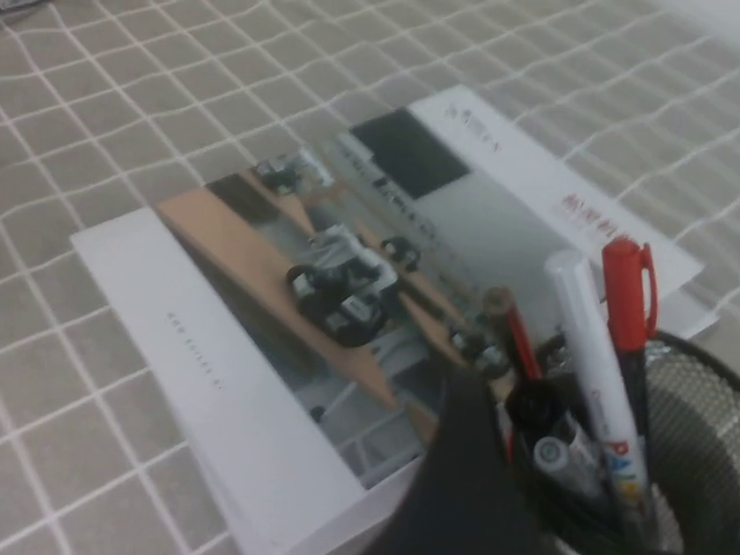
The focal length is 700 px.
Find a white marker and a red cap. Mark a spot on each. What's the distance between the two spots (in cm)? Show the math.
White marker: pixel (569, 268), depth ≈ 23.9 cm
Red cap: pixel (626, 260), depth ≈ 24.4 cm
Difference across the image ≈ 2.1 cm
Depth difference = 24.4 - 23.9 = 0.5 cm
Distance = √(difference across the image² + depth difference²) = √(2.1² + 0.5²) = 2.2 cm
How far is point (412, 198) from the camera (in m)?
0.436
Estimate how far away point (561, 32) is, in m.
0.634
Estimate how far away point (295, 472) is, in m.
0.316
